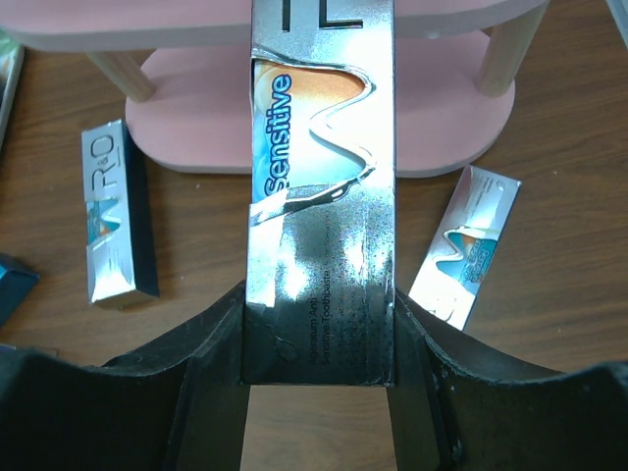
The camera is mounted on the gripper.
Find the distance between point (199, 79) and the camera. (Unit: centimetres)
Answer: 40.9
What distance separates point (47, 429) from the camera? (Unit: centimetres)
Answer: 4.0
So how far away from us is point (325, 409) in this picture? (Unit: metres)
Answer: 0.320
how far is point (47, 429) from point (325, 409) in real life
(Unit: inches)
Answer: 12.0
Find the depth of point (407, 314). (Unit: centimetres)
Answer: 10.5
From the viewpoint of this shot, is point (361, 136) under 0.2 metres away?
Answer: yes
